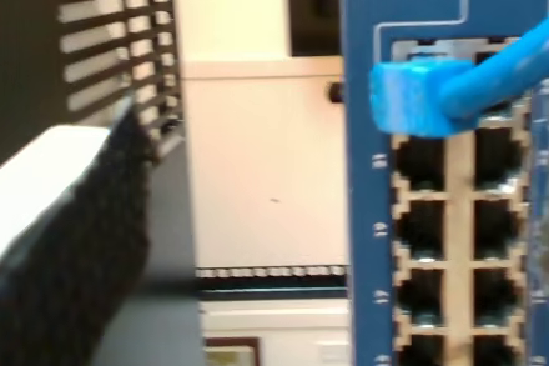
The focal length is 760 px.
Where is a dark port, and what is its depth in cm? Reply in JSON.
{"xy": [419, 229], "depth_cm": 15.3}
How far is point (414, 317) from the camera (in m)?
0.154
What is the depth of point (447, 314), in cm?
15.2
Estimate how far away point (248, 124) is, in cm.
230.5
